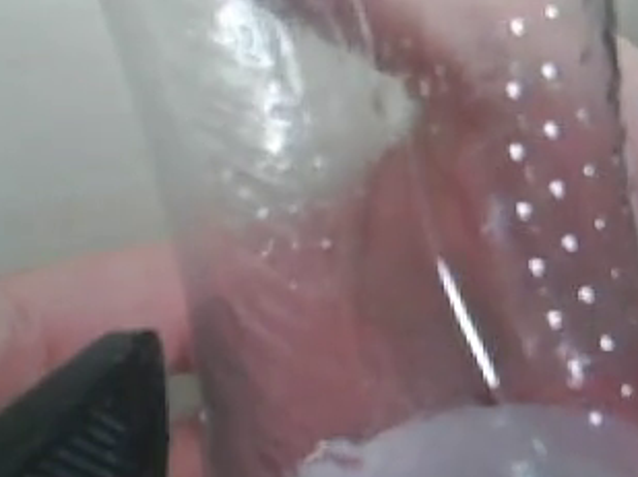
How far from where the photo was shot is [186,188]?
209 millimetres

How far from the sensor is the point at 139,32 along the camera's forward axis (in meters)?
0.22

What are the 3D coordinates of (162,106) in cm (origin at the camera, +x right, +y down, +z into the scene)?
(-3.2, -2.8, 21.6)

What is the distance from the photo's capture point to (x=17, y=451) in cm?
9.3

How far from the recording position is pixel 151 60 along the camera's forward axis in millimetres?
218

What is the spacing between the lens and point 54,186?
23.2 centimetres

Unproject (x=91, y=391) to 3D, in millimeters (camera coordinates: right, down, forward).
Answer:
(-21, 14, 103)

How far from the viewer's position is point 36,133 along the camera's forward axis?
231mm

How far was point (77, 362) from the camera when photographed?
11.0cm

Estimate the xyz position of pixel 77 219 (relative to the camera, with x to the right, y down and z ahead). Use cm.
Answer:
(-5.3, -0.5, 23.4)

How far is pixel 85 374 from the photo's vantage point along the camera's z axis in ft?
0.35

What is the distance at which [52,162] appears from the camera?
23.2 cm
